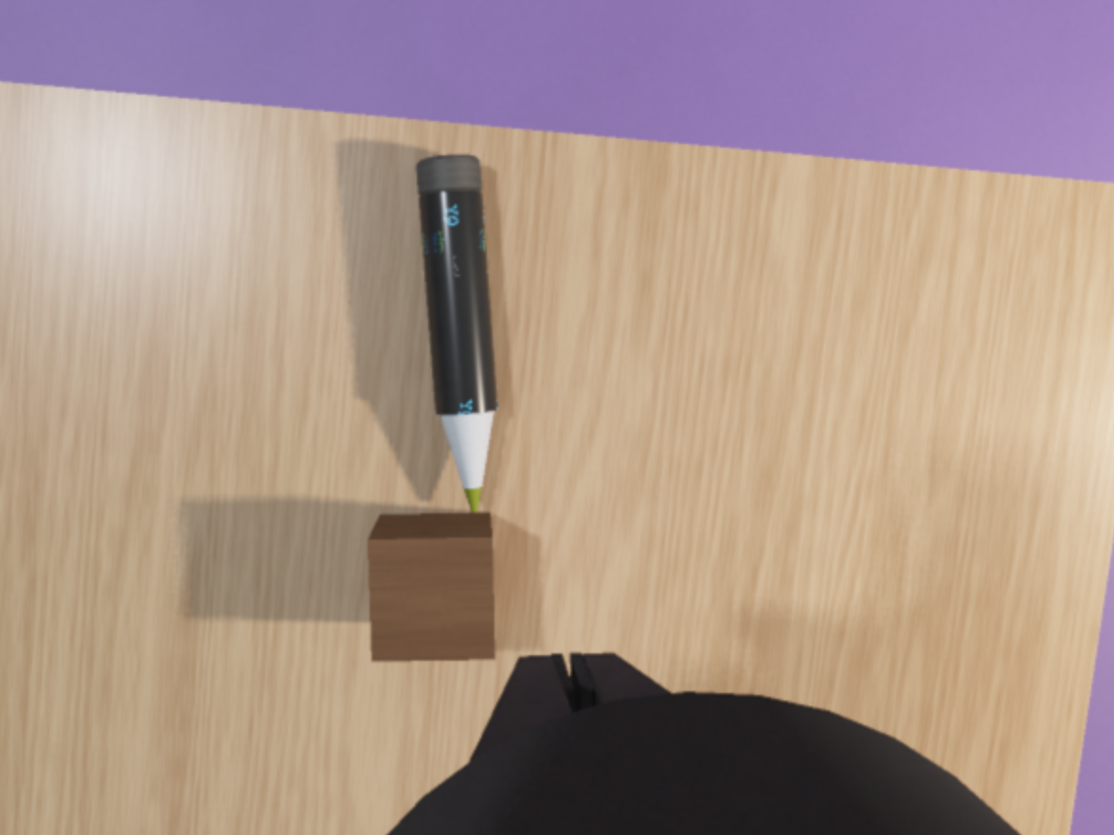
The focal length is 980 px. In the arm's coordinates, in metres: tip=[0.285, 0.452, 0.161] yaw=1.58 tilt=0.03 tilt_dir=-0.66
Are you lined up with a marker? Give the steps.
Marker: at (459, 309)
Where the gripper would land: (522, 503)
Error right in the image ≈ -0.015 m
Error up in the image ≈ 0.056 m
Image right, in the arm's axes = (cos(yaw), sin(yaw)) = (cos(1.58), sin(1.58)) = (-0.009, 1.000)
Image up, in the arm's axes = (-sin(yaw), cos(yaw)) = (-1.000, -0.009)
Move = error right · image right + error up · image up = -0.015 · (-0.009, 1.000) + 0.056 · (-1.000, -0.009) = (-0.056, -0.016) m
Target = tip + move = (0.285, 0.452) + (-0.056, -0.016) = (0.229, 0.436) m
Distance to move = √((-0.056)² + (-0.016)²) = 0.058 m
Lined up (within 0.02 m)? 0.058 ≥ 0.02, so no
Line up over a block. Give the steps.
Block: at (431, 587)
Where the gripper would land: (522, 503)
Error right in the image ≈ -0.025 m
Error up in the image ≈ -0.015 m
Image right, in the arm's axes = (cos(yaw), sin(yaw)) = (cos(1.58), sin(1.58)) = (-0.009, 1.000)
Image up, in the arm's axes = (-sin(yaw), cos(yaw)) = (-1.000, -0.009)
Move = error right · image right + error up · image up = -0.025 · (-0.009, 1.000) + (-0.015) · (-1.000, -0.009) = (0.015, -0.025) m
Target = tip + move = (0.285, 0.452) + (0.015, -0.025) = (0.300, 0.427) m
Distance to move = √(0.015² + (-0.025)²) = 0.029 m
Lined up to begin with (within 0.02 m)? 0.029 ≥ 0.02, so no
